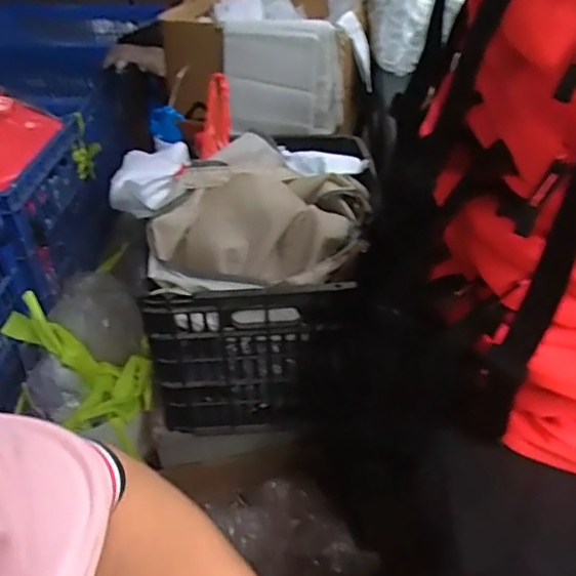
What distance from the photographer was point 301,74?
3.672ft

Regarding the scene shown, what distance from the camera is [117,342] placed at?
3.487 ft

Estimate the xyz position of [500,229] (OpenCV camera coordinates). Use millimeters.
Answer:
(160, -44, 433)

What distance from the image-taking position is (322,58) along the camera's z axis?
1.050 metres

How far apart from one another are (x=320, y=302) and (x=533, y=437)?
32.9cm

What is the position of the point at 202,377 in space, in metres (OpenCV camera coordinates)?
(-0.121, 0.127, 0.812)

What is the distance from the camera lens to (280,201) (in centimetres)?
76.0

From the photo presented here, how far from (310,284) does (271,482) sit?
426 mm

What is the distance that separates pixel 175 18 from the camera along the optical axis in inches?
45.37

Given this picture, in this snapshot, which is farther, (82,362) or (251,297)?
(82,362)

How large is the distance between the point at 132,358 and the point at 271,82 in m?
0.610

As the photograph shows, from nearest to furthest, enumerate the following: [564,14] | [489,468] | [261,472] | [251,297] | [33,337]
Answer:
[564,14] → [489,468] → [251,297] → [261,472] → [33,337]

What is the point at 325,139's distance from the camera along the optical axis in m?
1.105

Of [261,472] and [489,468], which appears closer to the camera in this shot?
[489,468]

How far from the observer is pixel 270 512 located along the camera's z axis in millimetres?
927

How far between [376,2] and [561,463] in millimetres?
1046

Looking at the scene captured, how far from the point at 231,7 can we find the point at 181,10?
0.529 feet

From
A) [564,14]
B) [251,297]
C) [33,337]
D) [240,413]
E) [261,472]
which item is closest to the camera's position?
[564,14]

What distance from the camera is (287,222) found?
767 mm

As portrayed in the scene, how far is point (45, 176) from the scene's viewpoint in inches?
61.32

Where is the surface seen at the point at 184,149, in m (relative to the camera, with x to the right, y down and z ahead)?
(-0.187, -0.252, 1.043)

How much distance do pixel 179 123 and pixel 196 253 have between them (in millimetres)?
362

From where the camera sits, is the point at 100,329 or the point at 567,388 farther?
the point at 100,329
